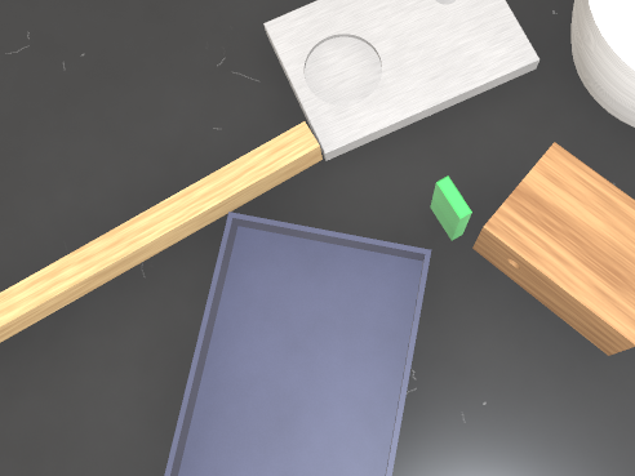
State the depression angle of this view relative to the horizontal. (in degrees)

Approx. 76°.

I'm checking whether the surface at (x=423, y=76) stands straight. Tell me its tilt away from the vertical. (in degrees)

Approx. 90°.

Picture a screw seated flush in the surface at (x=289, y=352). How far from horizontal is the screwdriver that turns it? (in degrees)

Approx. 90°.

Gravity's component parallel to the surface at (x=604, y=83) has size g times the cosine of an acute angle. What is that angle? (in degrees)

Approx. 6°.

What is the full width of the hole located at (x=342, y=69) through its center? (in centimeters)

Approx. 4.6 cm.

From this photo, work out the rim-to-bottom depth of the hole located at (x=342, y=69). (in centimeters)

Approx. 0.4 cm.

